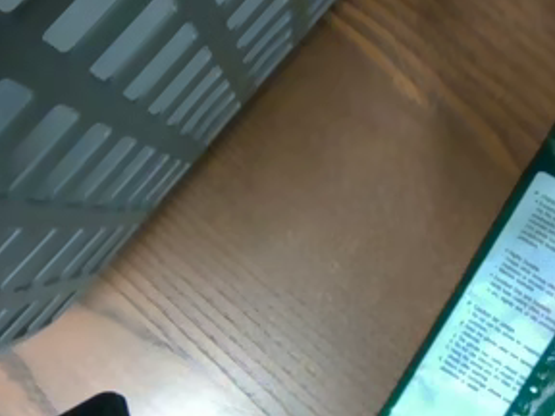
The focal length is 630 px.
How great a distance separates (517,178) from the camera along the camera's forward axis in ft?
1.06

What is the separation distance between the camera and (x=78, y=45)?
5.53 inches

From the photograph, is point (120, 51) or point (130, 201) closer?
point (120, 51)

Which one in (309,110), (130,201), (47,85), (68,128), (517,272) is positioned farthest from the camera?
(309,110)

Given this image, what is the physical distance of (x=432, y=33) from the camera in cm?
33.6

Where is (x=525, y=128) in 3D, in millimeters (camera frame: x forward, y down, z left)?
(324, -44, -135)

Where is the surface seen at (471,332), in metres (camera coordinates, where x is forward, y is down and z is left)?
(0.311, 0.064, -0.100)

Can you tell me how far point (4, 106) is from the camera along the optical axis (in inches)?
5.42

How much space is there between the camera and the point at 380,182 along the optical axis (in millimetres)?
333

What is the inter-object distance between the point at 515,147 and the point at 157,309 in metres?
0.21

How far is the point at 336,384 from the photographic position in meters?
0.33

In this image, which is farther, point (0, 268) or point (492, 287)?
point (492, 287)

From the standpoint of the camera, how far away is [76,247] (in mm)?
251

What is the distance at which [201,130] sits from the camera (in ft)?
0.87

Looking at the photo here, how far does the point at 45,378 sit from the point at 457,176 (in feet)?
0.78

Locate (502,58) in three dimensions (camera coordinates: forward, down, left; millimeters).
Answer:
(330, -83, -124)

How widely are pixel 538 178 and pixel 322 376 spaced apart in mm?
156

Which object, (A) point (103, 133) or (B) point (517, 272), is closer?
(A) point (103, 133)

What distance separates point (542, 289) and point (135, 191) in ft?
0.66

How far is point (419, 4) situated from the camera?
339 millimetres

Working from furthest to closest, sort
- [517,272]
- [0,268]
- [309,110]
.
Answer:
1. [309,110]
2. [517,272]
3. [0,268]

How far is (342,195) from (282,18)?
116 mm

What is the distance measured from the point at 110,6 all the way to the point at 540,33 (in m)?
0.27
